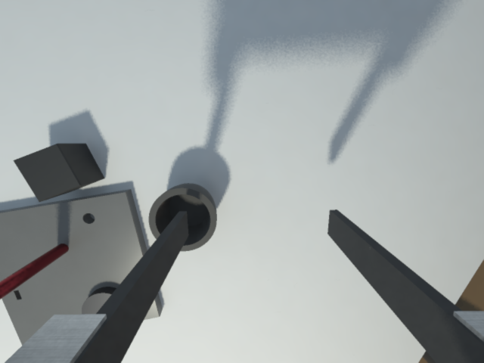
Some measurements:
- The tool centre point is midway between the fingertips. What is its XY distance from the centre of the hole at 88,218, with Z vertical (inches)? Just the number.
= 5.4
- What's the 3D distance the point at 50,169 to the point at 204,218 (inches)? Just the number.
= 4.7
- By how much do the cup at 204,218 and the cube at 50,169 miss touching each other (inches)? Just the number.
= 2.0
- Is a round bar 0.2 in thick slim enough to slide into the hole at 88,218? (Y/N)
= Y
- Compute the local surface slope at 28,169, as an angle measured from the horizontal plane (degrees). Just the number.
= 0
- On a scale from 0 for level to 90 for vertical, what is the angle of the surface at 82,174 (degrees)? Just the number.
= 90
